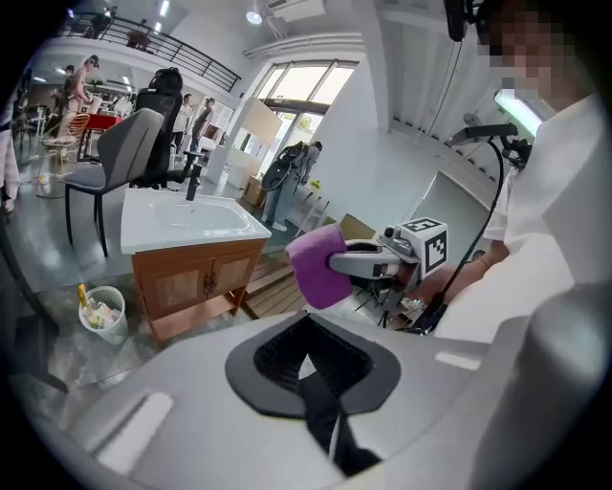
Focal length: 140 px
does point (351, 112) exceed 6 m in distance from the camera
No.
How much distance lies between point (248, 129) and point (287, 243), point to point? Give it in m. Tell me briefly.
distance from point (248, 129) to point (287, 243) is roughly 2.74 m
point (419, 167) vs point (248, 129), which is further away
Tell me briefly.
Between point (419, 167) and point (248, 129), the one lying at greater depth is point (248, 129).
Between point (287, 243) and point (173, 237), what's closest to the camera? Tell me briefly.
Of the two, point (287, 243) and point (173, 237), the one nearest the camera is point (173, 237).
